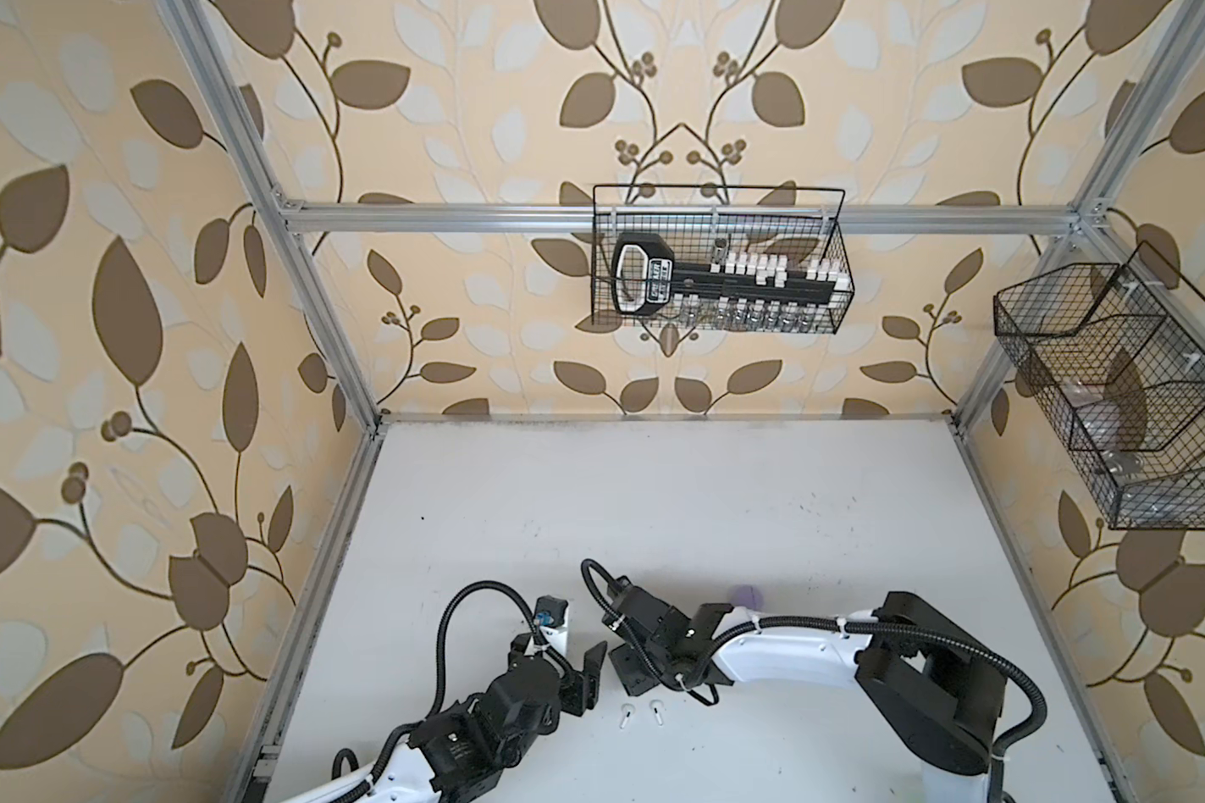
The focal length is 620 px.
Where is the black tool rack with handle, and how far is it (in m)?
(646, 276), 0.847 m
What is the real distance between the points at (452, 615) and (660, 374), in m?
0.65
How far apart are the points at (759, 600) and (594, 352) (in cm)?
52.8
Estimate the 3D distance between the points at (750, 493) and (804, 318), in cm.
33.3
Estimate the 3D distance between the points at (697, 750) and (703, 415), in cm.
65.1
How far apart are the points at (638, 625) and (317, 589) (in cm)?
63.7
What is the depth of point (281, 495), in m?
0.98
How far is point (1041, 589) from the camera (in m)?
1.04
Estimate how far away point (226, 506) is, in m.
0.85
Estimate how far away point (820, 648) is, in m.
0.54
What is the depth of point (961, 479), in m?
1.14
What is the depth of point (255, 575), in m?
0.92
